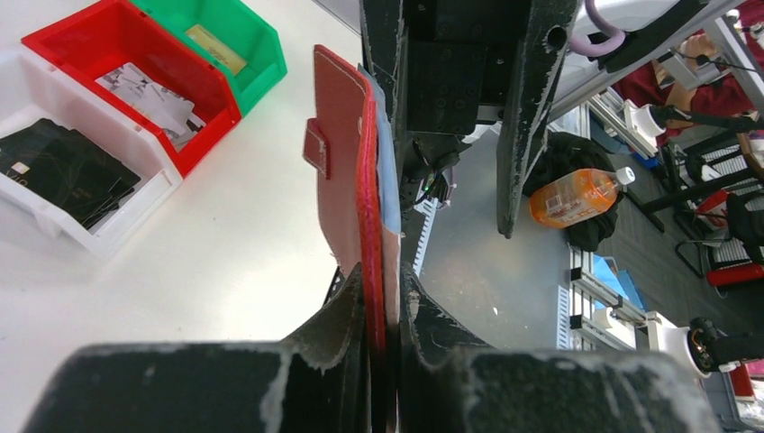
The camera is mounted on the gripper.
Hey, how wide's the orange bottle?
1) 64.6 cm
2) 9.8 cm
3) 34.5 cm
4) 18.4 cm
2)
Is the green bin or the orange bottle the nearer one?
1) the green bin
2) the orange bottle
1)
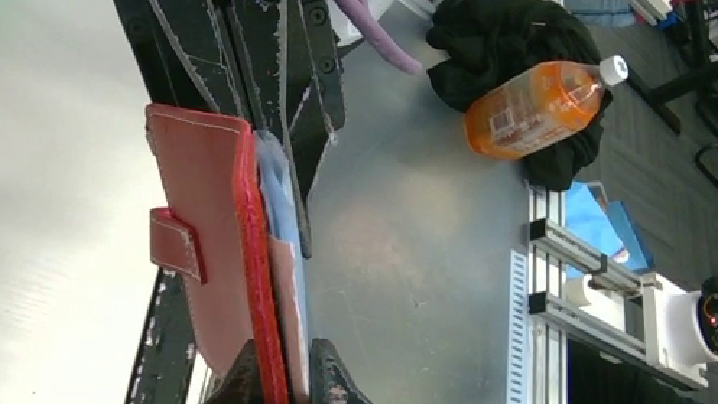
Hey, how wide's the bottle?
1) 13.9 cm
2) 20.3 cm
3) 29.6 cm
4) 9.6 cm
4)
